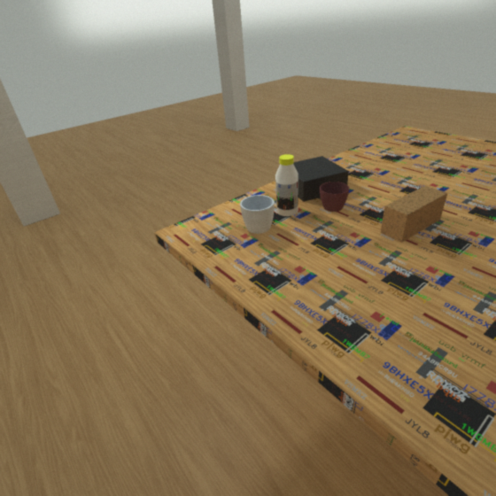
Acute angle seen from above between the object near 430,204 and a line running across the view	35 degrees
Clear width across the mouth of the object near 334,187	6.2 centimetres
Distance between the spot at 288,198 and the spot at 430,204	27.9 centimetres
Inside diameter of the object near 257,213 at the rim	6.5 centimetres
